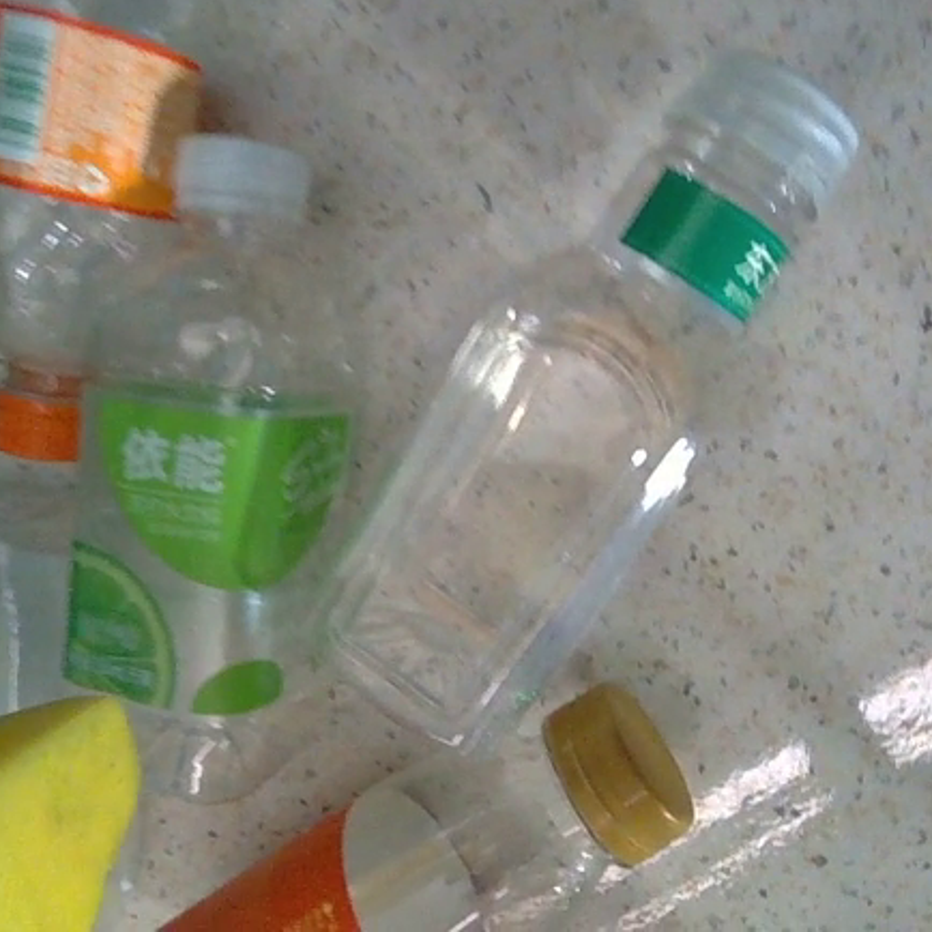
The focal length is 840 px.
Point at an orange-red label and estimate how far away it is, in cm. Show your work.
Pixel: (82, 106)
Opposite edges: (55, 194), (96, 27)
Span in pixels = √((96 - 55)² + (194 - 27)²) = 172 px
Real span ≈ 4.0 cm
Distance from the camera = focal length × real span / span in pixels = 840 × 4.0 / 172 = 19.5 cm
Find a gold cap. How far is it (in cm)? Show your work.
Pixel: (621, 776)
Opposite edges: (575, 701), (663, 846)
Span in pixels = √((663 - 575)² + (846 - 701)²) = 170 px
Real span ≈ 3.7 cm
Distance from the camera = focal length × real span / span in pixels = 840 × 3.7 / 170 = 18.3 cm
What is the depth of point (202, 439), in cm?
19.2
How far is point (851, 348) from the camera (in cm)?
21.3
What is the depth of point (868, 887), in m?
0.220
